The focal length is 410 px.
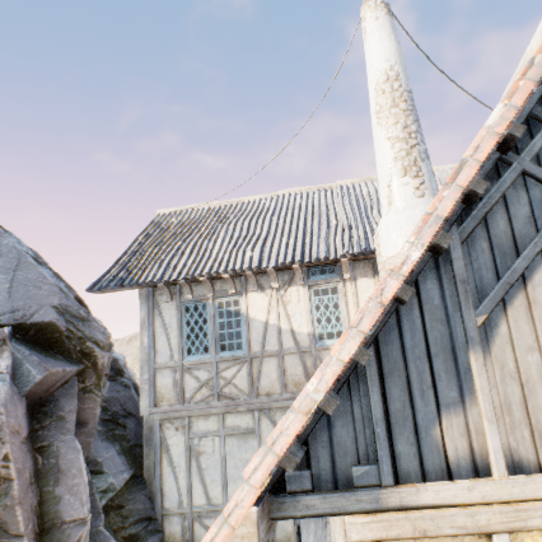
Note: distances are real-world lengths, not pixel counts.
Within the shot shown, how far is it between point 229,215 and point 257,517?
33.7 ft

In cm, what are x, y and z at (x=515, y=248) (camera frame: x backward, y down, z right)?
(-247, -14, 158)

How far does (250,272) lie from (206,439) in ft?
12.1

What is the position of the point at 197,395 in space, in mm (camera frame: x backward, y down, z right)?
(-9343, 2707, -1553)

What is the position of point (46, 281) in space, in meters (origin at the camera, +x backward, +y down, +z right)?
(-6.79, 0.15, -3.46)

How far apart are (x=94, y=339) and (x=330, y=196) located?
7322 millimetres

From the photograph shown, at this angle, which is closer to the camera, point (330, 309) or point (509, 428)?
point (509, 428)

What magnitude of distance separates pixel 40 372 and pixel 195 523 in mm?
5135

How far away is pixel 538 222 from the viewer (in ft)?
8.08

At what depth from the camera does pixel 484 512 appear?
222 centimetres

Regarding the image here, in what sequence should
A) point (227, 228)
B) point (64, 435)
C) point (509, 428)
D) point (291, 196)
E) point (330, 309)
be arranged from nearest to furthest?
point (509, 428) → point (64, 435) → point (330, 309) → point (227, 228) → point (291, 196)

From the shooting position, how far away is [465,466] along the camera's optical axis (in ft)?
7.69

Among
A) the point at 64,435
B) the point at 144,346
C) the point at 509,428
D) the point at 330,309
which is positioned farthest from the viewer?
the point at 144,346

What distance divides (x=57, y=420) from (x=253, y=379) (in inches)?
153

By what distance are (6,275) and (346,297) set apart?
20.1 ft

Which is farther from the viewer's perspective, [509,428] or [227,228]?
[227,228]

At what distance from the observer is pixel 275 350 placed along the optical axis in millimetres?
9119

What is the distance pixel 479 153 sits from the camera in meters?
2.15

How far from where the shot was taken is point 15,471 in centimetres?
501

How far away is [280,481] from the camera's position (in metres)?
2.57

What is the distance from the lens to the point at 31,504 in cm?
531

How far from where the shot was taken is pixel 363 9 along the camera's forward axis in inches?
366

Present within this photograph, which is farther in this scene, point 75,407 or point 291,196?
point 291,196
